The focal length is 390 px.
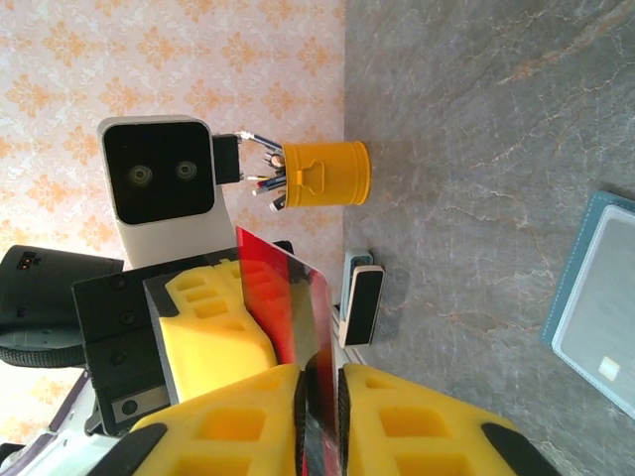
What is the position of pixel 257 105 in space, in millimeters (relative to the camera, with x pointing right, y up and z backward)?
(-106, 214, -642)

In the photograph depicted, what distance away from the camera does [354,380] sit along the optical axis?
0.260 ft

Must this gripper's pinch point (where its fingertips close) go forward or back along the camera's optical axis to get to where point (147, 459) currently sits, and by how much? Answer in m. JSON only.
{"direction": "back", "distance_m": 0.039}

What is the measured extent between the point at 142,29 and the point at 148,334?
573mm

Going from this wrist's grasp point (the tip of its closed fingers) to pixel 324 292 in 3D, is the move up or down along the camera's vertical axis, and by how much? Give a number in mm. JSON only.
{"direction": "up", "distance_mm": 24}

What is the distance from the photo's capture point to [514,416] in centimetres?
28.7

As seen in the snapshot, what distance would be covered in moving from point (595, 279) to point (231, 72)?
580mm

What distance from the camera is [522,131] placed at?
26.1cm

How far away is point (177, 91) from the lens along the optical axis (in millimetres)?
606

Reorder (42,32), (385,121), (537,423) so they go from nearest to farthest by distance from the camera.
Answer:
(537,423) < (385,121) < (42,32)

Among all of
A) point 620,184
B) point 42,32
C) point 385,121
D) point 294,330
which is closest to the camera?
point 294,330

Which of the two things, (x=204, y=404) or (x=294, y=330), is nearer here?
(x=204, y=404)

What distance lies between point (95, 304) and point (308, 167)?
0.375 meters

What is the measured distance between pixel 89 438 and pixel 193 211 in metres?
0.207

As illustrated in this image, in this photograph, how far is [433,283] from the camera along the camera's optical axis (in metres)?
0.388

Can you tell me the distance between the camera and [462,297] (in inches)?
13.42

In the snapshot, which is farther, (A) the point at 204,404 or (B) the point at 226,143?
(B) the point at 226,143

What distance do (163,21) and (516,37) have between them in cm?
52.1

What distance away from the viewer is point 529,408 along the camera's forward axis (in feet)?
0.893

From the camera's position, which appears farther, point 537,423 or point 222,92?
point 222,92

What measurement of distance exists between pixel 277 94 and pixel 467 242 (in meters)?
0.444

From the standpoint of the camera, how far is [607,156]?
204mm

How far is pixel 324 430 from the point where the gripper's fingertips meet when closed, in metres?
0.012

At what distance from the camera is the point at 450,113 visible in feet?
1.107

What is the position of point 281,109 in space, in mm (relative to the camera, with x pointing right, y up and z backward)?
(-68, 211, -653)

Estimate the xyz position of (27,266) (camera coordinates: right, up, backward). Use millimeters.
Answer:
(-159, -17, -207)

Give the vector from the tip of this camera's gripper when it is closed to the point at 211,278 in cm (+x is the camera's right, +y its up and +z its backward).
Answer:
(-4.1, 1.9, -5.0)
